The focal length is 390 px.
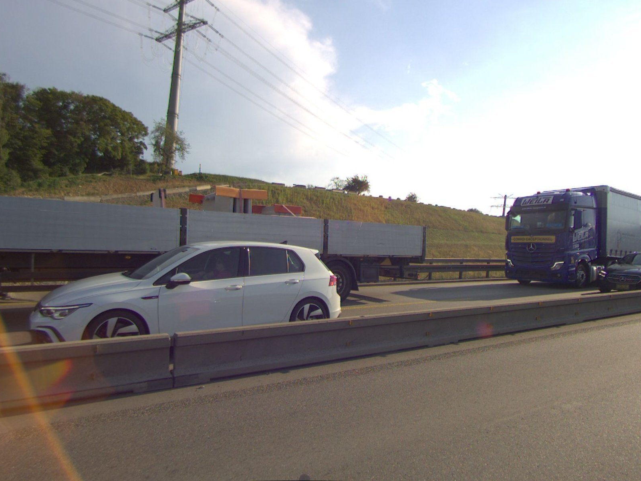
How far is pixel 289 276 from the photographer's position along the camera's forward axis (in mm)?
5728

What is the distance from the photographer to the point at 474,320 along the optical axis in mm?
6695

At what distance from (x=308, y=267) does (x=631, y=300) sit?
29.9ft

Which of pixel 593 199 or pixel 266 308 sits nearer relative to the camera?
pixel 266 308

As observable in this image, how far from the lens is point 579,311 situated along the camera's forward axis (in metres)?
8.63

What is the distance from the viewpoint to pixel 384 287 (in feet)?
42.6

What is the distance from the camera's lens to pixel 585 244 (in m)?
16.3

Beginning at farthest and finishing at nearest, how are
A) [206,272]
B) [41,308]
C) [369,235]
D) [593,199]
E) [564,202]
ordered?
1. [593,199]
2. [564,202]
3. [369,235]
4. [41,308]
5. [206,272]

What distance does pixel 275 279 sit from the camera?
219 inches

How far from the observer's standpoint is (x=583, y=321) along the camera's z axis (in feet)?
26.7

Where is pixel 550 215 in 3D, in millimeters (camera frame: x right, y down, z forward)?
(9958, -1040, 17684)

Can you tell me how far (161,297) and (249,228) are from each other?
3835 millimetres

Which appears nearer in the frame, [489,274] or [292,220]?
[292,220]

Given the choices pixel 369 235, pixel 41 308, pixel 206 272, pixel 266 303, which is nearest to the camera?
pixel 206 272

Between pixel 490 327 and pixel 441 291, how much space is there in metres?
5.77

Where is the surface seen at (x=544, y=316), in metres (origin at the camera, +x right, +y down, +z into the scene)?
(4.31, 1.40, 7.85)

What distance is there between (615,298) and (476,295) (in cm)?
316

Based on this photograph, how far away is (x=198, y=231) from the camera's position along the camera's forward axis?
7.76 meters

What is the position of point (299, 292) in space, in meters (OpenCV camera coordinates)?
(-0.32, 0.73, 5.73)

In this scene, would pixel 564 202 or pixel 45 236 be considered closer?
pixel 45 236

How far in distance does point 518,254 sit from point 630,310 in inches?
277

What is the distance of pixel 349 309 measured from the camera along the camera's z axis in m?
6.34

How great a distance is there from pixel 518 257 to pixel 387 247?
8855 millimetres
